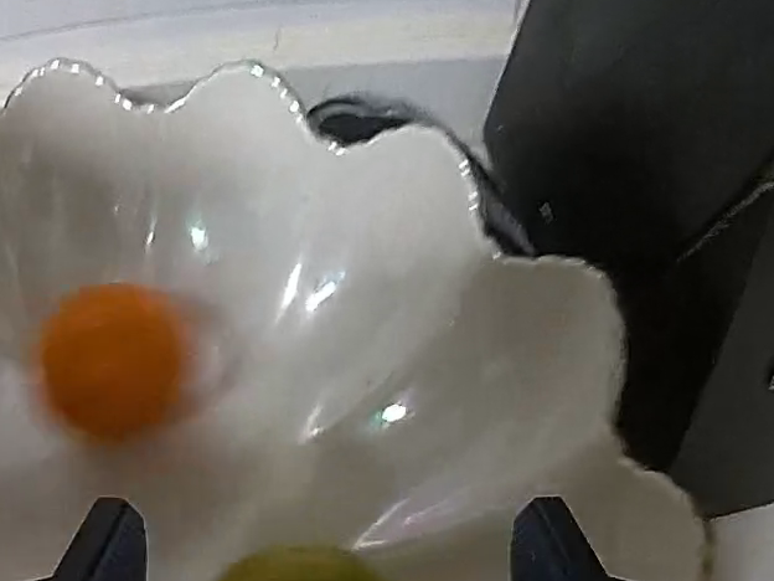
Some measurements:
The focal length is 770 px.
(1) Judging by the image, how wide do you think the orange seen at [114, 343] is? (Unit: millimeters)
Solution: It measures about 42 mm.
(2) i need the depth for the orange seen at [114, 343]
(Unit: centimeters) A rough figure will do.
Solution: Depth: 20 cm.
